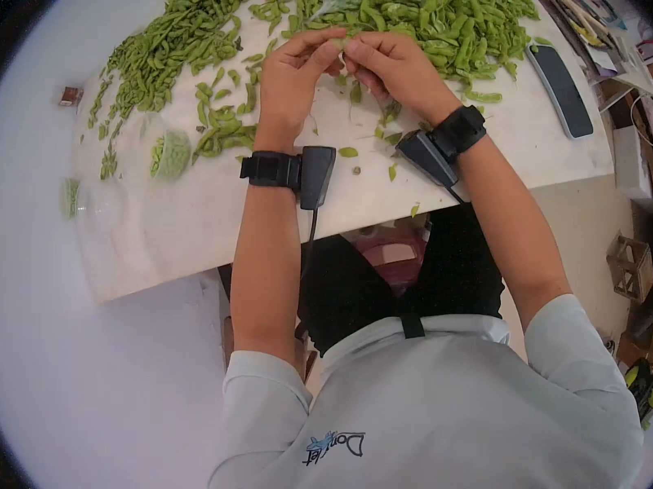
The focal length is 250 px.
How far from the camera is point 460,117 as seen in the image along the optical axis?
0.191 meters

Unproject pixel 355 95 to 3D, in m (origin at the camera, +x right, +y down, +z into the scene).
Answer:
(0.032, -0.182, 0.264)

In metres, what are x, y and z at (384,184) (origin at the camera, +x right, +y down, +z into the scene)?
(0.067, -0.070, 0.280)

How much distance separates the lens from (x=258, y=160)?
0.796 feet

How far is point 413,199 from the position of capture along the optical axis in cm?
27.7

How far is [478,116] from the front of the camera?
187mm

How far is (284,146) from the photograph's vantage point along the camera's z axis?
24.2 cm

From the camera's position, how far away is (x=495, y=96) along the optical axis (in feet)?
0.740

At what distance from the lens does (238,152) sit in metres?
0.307

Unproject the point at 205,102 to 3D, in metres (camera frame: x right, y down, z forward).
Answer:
(-0.184, -0.213, 0.299)

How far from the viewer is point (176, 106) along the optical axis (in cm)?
31.2

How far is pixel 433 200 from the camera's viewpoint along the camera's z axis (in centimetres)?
27.4

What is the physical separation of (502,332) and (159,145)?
664mm
